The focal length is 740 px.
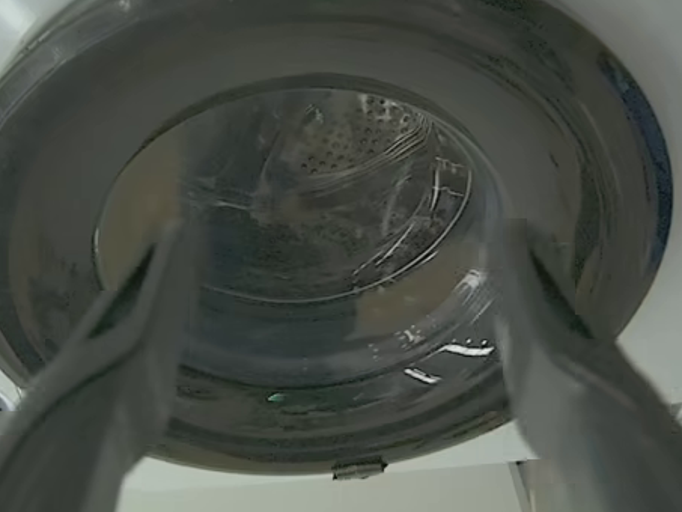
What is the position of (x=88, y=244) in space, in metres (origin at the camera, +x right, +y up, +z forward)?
(-0.172, 0.008, 0.500)

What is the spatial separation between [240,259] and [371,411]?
179 millimetres

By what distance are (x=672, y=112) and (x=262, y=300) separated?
1.137 feet

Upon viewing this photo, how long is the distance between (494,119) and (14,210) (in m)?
0.297

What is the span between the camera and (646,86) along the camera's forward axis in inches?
18.82

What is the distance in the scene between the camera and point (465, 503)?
1.522 metres

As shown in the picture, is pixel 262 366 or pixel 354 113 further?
pixel 262 366

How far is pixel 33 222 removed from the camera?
1.507 ft

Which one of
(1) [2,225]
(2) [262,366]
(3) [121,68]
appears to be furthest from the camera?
(2) [262,366]

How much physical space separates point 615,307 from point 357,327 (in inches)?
8.60

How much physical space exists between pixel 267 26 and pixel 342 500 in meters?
1.281

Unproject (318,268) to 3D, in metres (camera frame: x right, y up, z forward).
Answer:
(-0.020, -0.010, 0.619)

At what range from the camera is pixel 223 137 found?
517mm

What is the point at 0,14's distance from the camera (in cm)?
40.1

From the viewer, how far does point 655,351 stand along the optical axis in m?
0.668

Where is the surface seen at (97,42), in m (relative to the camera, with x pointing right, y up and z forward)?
(-0.124, 0.107, 0.365)

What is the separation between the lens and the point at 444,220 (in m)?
0.598

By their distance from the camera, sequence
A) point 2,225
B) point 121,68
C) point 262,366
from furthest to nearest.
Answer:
point 262,366
point 2,225
point 121,68

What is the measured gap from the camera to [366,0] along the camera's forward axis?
14.64 inches

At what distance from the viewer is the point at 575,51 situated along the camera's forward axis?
0.404m

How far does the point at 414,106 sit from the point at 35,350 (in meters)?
0.317

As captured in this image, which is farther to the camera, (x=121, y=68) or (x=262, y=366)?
(x=262, y=366)
